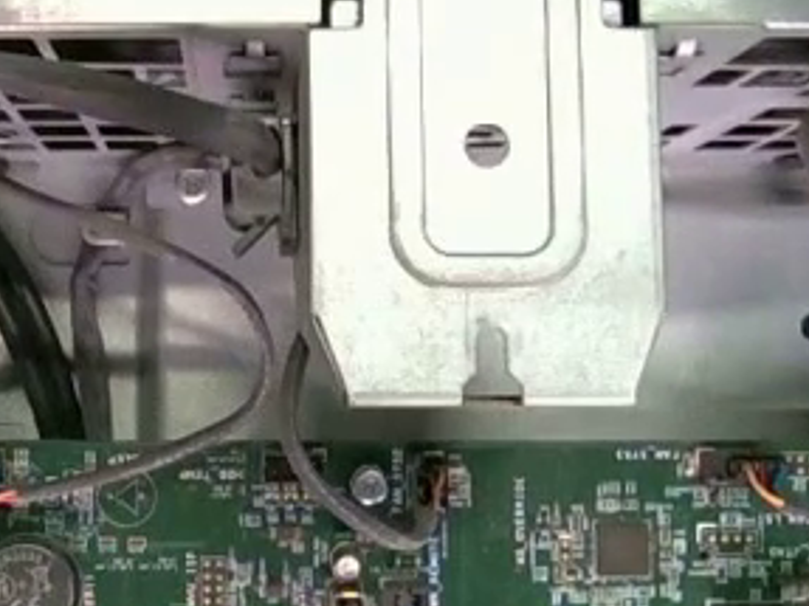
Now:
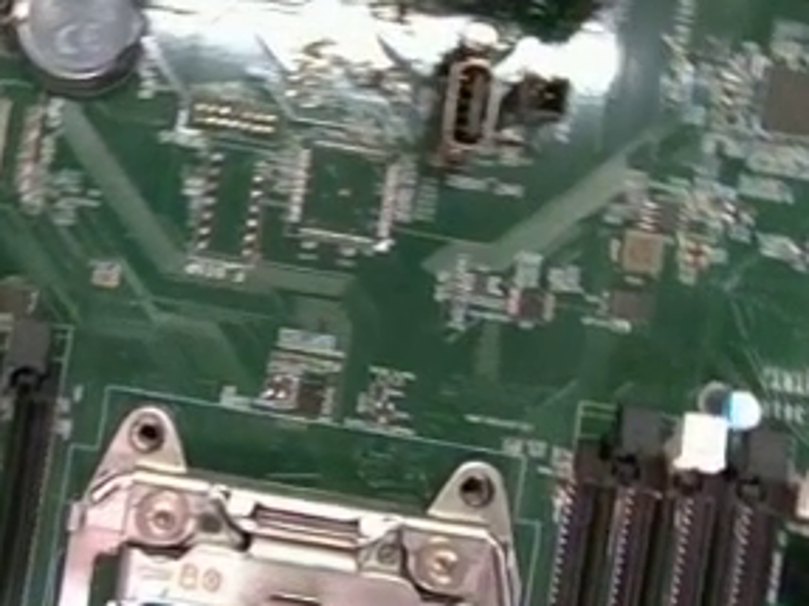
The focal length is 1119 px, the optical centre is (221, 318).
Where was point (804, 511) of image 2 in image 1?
out of view
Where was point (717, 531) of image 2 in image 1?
out of view
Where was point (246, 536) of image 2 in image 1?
out of view
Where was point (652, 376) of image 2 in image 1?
out of view
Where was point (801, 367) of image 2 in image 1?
out of view
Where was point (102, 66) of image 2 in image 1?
out of view
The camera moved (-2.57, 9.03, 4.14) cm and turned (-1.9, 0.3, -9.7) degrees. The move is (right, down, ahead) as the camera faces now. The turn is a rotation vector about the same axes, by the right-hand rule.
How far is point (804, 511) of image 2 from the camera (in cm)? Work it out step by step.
Same point in image 1: out of view, so can't triangulate
Estimated depth ≈ 16.9 cm
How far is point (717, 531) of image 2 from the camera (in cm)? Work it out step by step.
Same point in image 1: out of view, so can't triangulate
Estimated depth ≈ 18.2 cm
